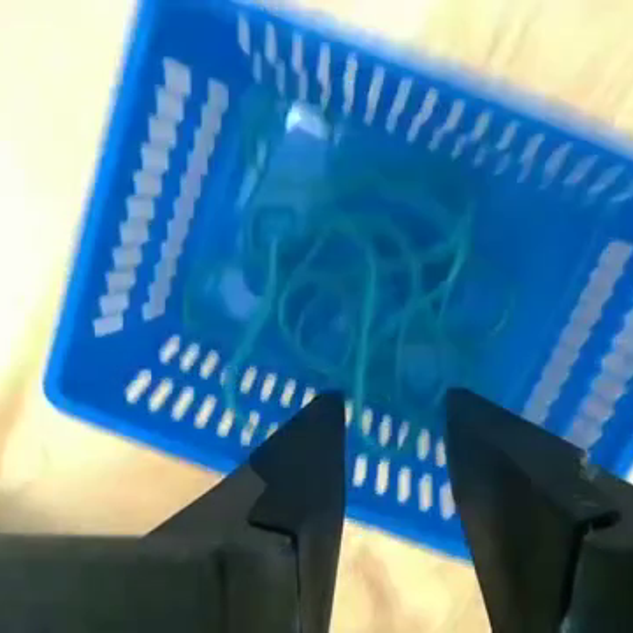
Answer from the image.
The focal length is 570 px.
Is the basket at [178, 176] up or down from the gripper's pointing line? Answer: up
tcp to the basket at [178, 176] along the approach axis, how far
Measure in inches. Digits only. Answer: 2.8
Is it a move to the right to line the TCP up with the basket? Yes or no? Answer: no
